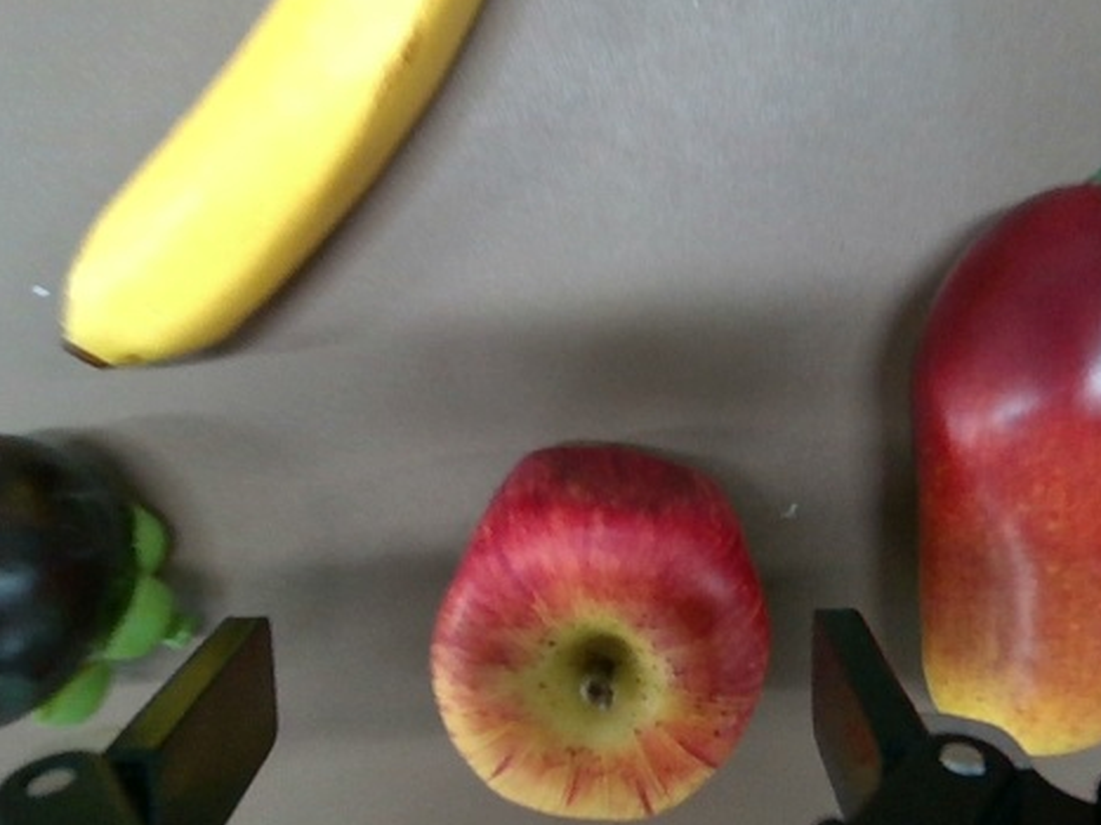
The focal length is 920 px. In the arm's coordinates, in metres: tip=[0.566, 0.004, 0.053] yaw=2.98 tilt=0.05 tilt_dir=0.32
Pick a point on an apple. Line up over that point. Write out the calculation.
Apple: at (602, 637)
Going straight down, the gripper lands at: (550, 626)
Offset right in the picture ≈ 0.010 m
Offset up in the picture ≈ -0.002 m
Picture right, in the arm's axes = (cos(yaw), sin(yaw)) = (cos(2.98), sin(2.98)) = (-0.987, 0.161)
Picture up, in the arm's axes = (-sin(yaw), cos(yaw)) = (-0.161, -0.987)
Move = offset right * picture right + offset up * picture up = 0.010 * (-0.987, 0.161) + (-0.002) * (-0.161, -0.987) = (-0.010, 0.004) m
Goal = tip + move = (0.566, 0.004) + (-0.010, 0.004) = (0.556, 0.008) m
Length of the move = sqrt((-0.010)^2 + 0.004^2) = 0.011 m
Lined up before the move (within 0.02 m)? 0.011 < 0.02, so yes
